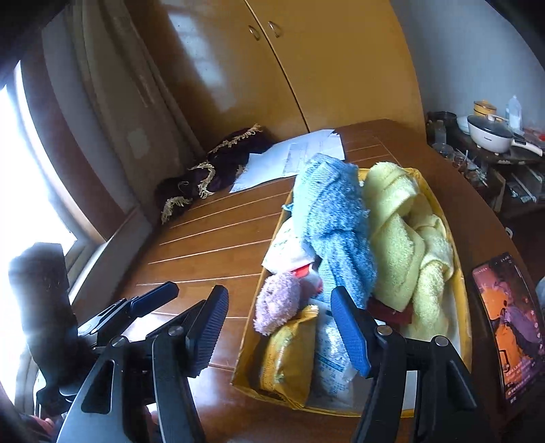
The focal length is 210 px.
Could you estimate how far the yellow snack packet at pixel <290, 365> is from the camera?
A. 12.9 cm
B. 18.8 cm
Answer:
A.
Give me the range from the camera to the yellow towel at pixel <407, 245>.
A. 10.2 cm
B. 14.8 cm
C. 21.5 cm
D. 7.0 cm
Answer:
B.
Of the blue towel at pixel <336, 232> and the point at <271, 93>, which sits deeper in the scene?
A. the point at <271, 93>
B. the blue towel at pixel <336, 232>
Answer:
A.
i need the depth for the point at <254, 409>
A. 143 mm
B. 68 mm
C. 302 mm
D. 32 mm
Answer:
A.
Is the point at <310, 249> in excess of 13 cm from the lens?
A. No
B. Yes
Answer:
B.
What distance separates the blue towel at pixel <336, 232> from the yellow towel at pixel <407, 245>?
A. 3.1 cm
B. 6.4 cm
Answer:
B.
